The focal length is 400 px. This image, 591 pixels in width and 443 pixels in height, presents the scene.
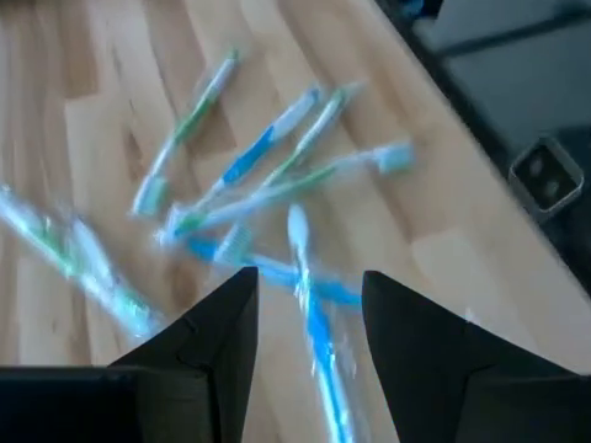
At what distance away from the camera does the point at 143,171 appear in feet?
1.010

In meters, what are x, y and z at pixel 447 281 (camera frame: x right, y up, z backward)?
(0.099, -0.039, -0.266)

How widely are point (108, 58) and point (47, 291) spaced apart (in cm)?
23.2

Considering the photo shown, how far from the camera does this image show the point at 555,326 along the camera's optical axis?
252mm

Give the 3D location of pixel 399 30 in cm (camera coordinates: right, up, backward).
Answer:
(10.0, 18.6, -39.1)

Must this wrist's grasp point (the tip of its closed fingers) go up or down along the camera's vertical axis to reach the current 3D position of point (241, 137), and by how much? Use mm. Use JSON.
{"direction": "up", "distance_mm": 89}

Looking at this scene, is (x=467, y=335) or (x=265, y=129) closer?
(x=467, y=335)

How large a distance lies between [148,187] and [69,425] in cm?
27.8

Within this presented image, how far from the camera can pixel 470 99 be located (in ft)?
1.140

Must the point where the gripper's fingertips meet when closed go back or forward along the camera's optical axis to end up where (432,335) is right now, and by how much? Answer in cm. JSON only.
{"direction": "back", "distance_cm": 3.9}

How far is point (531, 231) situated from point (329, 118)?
0.171 metres

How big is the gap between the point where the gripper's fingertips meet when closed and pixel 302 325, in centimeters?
14.8

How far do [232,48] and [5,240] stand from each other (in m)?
0.254

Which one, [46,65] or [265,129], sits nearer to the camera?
[265,129]

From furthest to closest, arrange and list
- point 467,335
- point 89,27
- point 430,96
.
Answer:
point 89,27 > point 430,96 > point 467,335

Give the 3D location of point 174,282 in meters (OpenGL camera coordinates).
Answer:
(-0.082, -0.041, -0.263)

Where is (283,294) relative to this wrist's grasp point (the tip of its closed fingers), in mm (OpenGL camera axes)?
(-13, -28, -150)

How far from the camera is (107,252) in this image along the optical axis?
272 millimetres

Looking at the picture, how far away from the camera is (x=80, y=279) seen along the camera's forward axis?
0.254 meters

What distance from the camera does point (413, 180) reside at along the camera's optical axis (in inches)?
12.03

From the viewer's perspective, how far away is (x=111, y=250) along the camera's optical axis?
27.4cm

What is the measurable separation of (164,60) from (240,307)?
1.159ft

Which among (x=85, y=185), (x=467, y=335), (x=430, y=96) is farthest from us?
(x=430, y=96)

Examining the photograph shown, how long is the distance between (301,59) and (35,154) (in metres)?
0.245

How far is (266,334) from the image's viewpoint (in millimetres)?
248

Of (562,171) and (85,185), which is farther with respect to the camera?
(85,185)

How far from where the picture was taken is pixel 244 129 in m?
0.329
